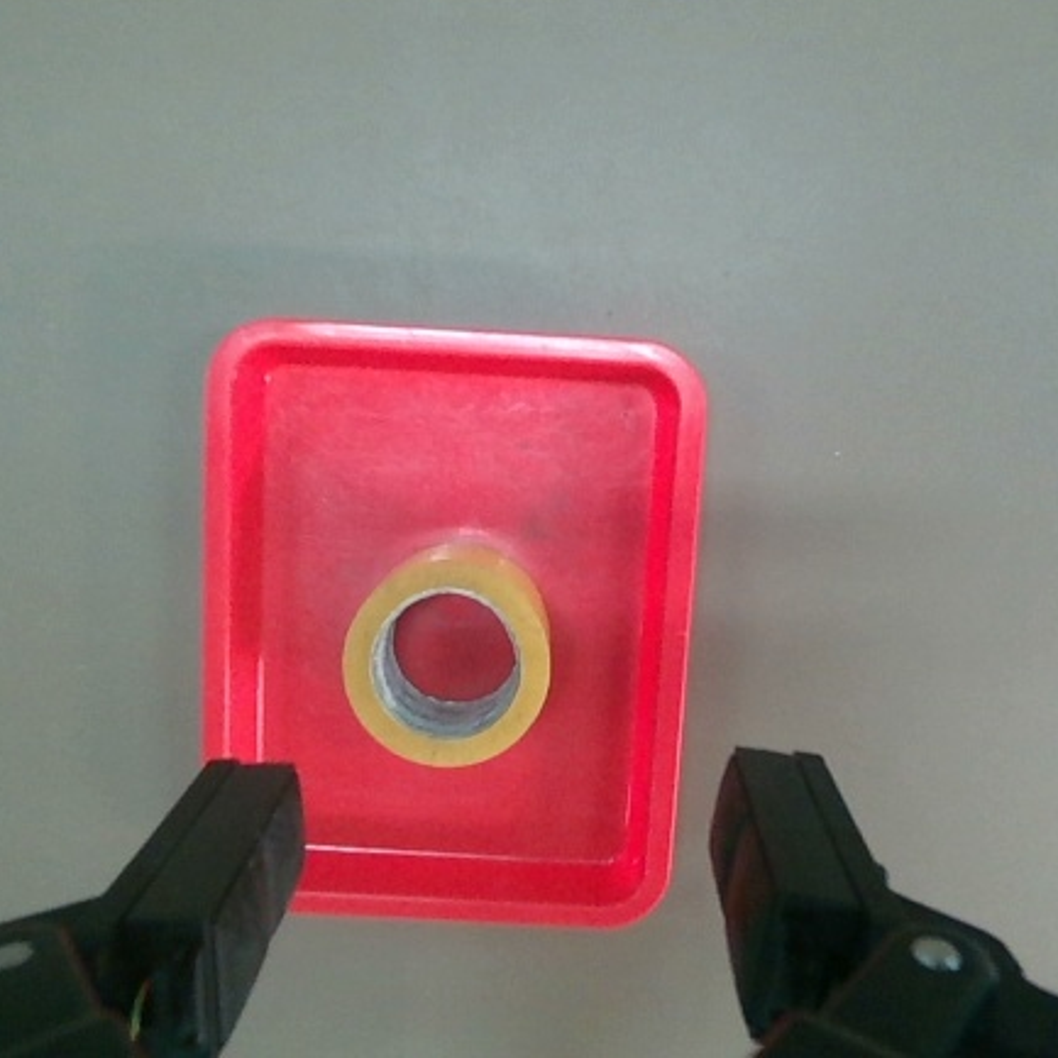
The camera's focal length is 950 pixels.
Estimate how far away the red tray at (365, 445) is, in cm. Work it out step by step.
Actual size ≈ 33.1 cm
Opposite edges: (424, 915), (460, 332)
Apparent size = √((460 − 424)² + (915 − 332)²) = 584 px
Distance = focal length × actual size / apparent size = 950 × 33.1 / 584 = 53.8 cm
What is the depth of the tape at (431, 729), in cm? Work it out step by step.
Actual size ≈ 11.8 cm
Opposite edges: (445, 546), (445, 766)
Apparent size = 766 − 546 = 220 px
Distance = focal length × actual size / apparent size = 950 × 11.8 / 220 = 51.0 cm
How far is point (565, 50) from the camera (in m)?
0.51
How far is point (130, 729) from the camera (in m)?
0.55
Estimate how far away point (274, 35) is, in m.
0.50
